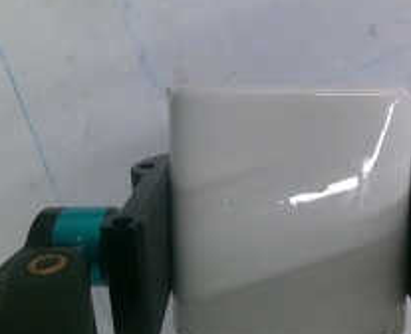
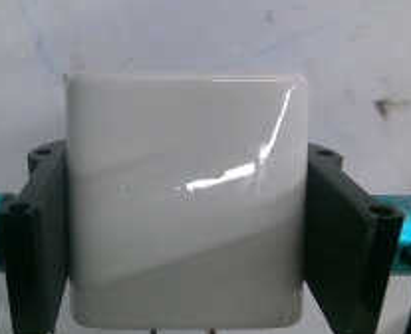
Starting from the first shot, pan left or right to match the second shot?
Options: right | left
right
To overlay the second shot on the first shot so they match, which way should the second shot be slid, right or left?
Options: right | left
right
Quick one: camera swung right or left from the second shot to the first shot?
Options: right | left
left
